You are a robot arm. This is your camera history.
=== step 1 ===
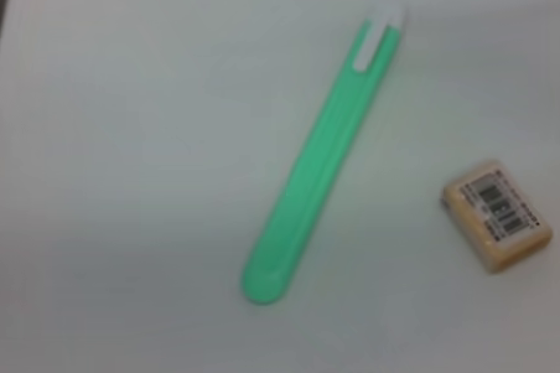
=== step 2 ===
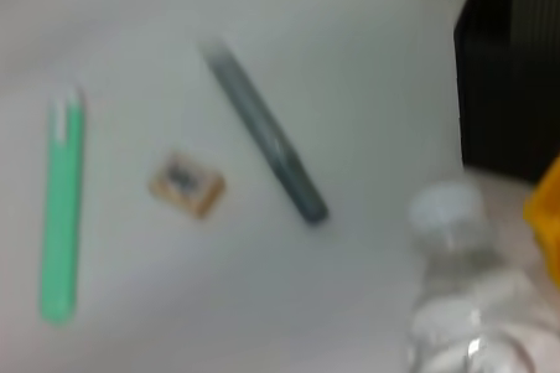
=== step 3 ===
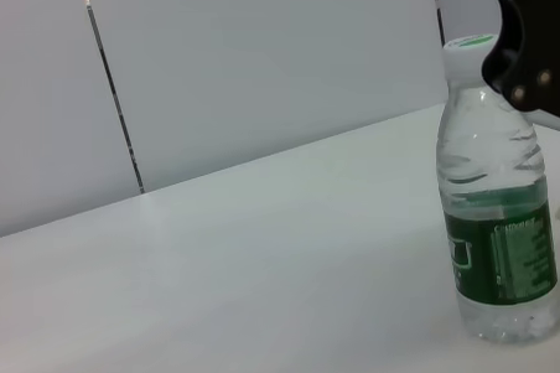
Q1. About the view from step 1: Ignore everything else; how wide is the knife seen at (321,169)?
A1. 15 millimetres

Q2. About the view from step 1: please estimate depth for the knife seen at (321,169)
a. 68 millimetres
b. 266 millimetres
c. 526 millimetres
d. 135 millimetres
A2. b

